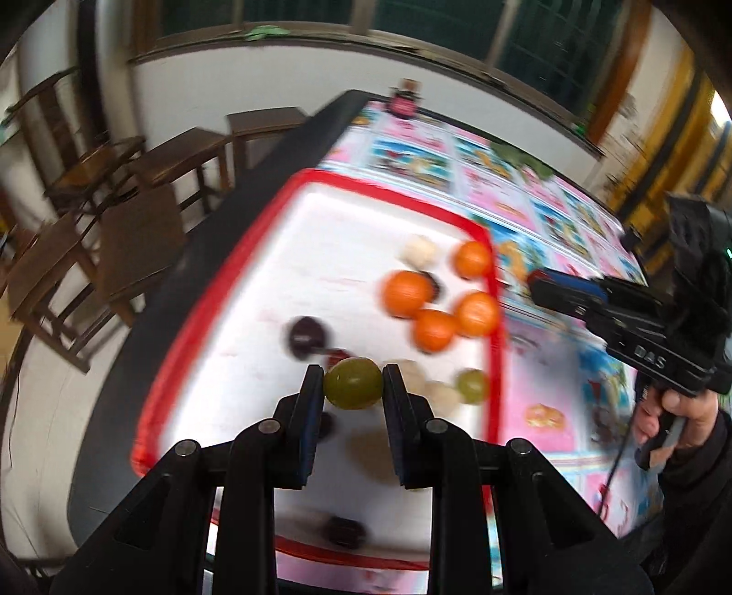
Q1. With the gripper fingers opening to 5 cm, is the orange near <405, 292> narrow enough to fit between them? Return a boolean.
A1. true

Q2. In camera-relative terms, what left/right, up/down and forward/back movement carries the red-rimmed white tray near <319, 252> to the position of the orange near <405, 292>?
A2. 6.5 cm to the right, then 3.5 cm down, then 4.7 cm back

